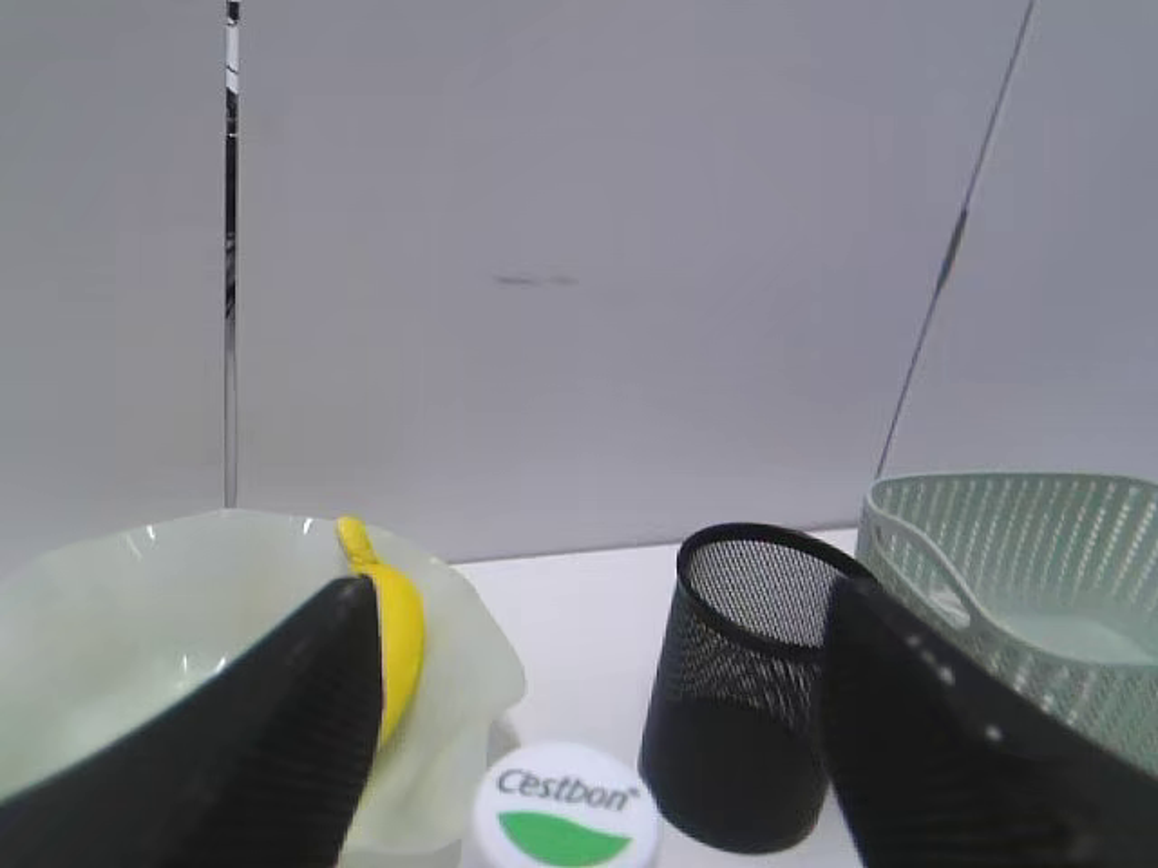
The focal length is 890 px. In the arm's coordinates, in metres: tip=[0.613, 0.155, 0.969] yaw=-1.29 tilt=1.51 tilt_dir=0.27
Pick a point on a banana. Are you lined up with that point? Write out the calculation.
Banana: at (400, 604)
Spot straight below the gripper: (551, 846)
Error right in the image ≈ -0.053 m
Error up in the image ≈ 0.207 m
Image right, in the arm's axes = (cos(yaw), sin(yaw)) = (cos(-1.29), sin(-1.29)) = (0.277, -0.961)
Image up, in the arm's axes = (-sin(yaw), cos(yaw)) = (0.961, 0.277)
Move = error right · image right + error up · image up = -0.053 · (0.277, -0.961) + 0.207 · (0.961, 0.277) = (0.184, 0.108) m
Target = tip + move = (0.613, 0.155) + (0.184, 0.108) = (0.797, 0.263) m
Length of the move = √(0.184² + 0.108²) = 0.213 m
Lined up (within 0.02 m)? 0.213 ≥ 0.02, so no
